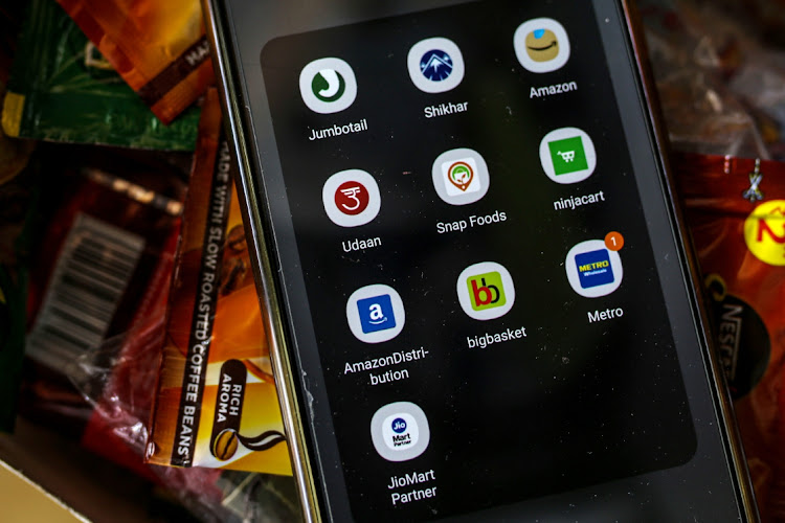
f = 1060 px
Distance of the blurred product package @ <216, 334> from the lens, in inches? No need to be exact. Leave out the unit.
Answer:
8
